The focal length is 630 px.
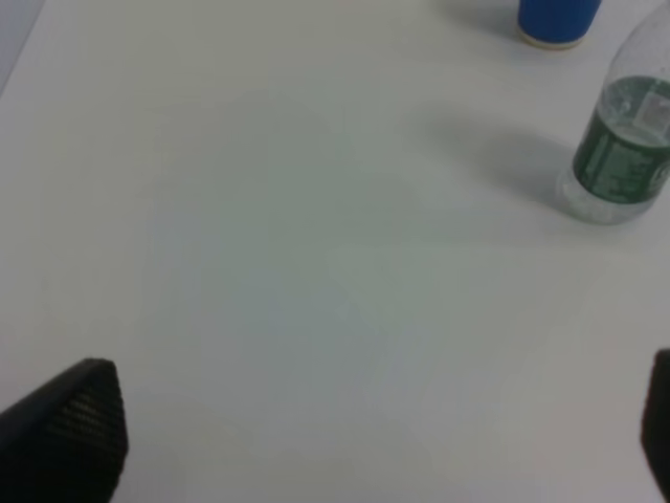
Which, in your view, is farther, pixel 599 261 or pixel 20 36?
pixel 20 36

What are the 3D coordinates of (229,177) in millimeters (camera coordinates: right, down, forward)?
(-77, -54, 440)

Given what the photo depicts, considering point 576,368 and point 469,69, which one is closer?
point 576,368

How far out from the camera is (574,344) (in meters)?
0.356

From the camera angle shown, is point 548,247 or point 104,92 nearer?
point 548,247

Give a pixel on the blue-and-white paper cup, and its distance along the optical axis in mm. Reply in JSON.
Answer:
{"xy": [557, 21], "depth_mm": 499}

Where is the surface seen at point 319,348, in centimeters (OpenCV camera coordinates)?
(-1.2, 5.2, 35.4)

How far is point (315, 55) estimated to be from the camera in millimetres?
529

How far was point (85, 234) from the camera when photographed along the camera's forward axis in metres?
0.408

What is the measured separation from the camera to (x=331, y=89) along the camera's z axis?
500 millimetres

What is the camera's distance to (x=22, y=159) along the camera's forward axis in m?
0.452

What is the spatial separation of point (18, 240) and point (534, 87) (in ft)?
1.263

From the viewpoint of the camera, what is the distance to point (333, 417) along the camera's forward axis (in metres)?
0.328

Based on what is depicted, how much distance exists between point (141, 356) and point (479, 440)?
186 millimetres

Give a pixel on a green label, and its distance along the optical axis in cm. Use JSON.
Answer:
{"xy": [623, 147], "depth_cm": 34.5}

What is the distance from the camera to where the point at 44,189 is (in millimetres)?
433

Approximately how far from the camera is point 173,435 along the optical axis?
323 millimetres

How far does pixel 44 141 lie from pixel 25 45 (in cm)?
13.2

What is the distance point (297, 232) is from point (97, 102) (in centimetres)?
20.8
